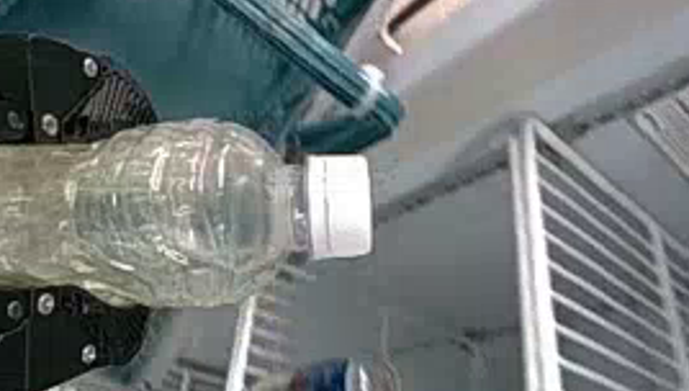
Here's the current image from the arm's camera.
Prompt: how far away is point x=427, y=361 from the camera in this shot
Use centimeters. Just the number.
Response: 69.4

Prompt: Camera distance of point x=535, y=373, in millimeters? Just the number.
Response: 252

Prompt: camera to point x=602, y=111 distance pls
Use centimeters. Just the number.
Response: 33.0

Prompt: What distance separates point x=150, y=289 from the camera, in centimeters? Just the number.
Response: 14.8

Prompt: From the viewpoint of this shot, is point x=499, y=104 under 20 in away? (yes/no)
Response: Yes

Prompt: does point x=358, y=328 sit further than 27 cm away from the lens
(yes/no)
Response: Yes

